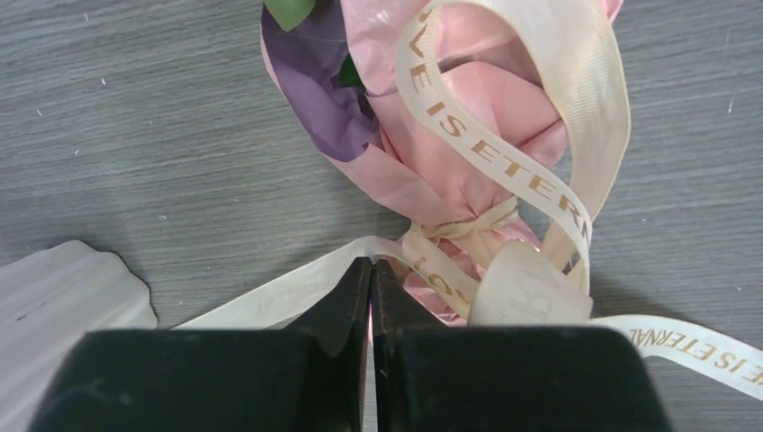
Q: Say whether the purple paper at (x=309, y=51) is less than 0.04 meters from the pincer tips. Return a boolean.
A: false
